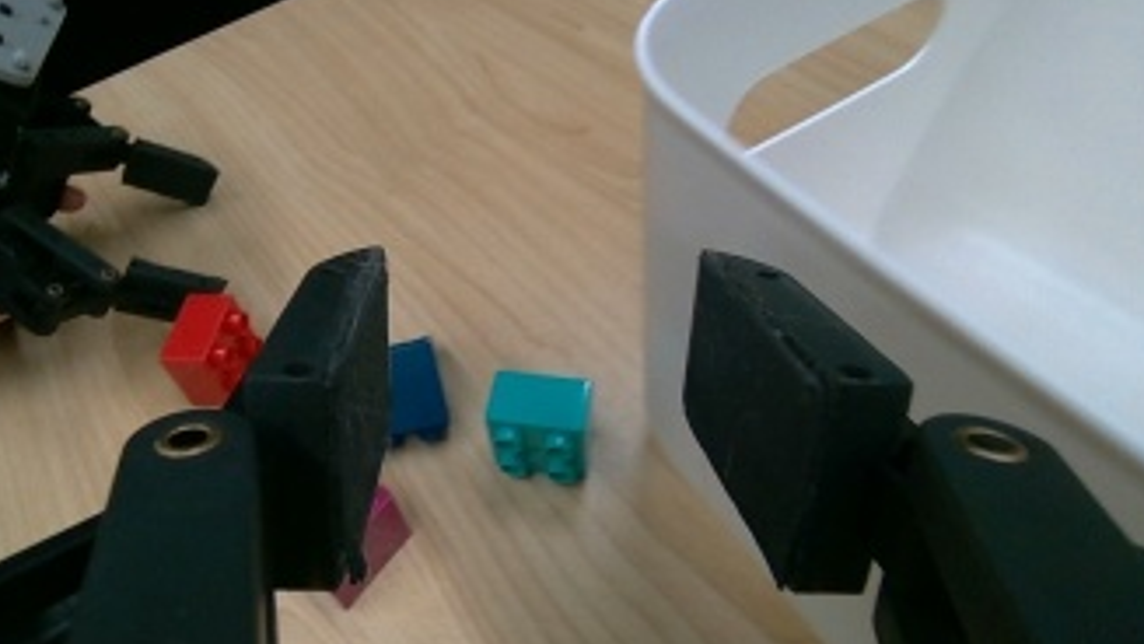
After a horizontal mirror of the image, is the red block at (211,344) found to the right or left of the teal block at (537,425)?
[1] left [2] right
2

Suppose the image were accidentally flipped horizontally. Would the teal block at (537,425) then show up to the right or left of the red block at (211,344)?
[1] right [2] left
2

